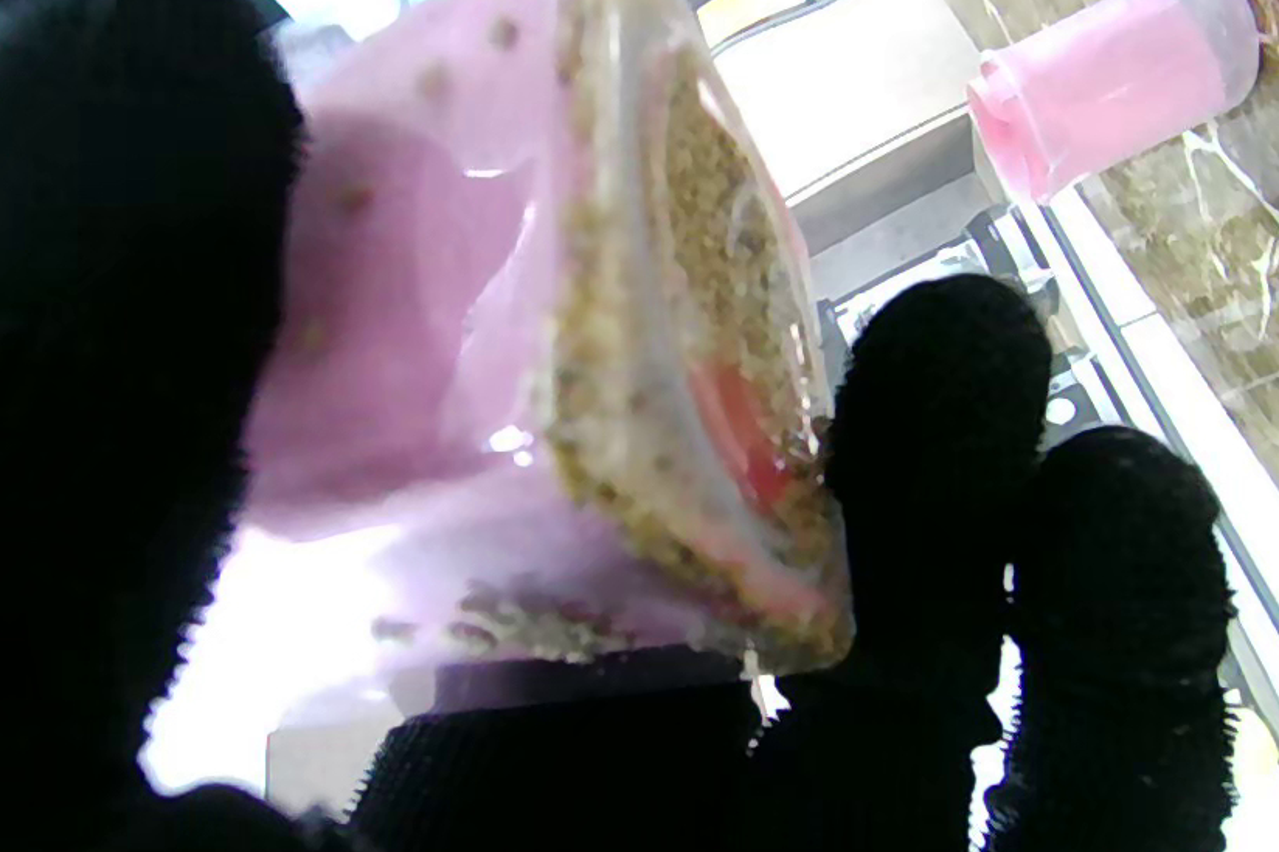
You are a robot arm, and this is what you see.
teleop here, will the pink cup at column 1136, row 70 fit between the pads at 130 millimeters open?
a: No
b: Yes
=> b
